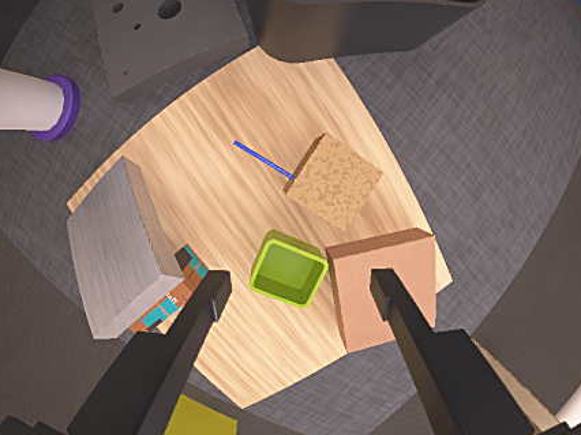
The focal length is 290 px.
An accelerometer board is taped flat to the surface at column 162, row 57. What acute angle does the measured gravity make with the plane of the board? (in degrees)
Approximately 90°.
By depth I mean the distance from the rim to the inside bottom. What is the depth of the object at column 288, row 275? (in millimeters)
Approximately 42 mm.
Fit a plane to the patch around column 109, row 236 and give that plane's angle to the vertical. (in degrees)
Approximately 55°.
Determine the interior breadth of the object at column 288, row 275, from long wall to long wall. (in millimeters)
Approximately 53 mm.
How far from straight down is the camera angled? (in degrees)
Approximately 11°.
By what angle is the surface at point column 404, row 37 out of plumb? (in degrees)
Approximately 0°.
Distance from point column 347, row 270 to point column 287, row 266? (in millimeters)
Approximately 75 mm.
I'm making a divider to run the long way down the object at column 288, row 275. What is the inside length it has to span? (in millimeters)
Approximately 62 mm.
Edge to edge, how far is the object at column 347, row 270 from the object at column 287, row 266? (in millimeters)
Approximately 6 mm.
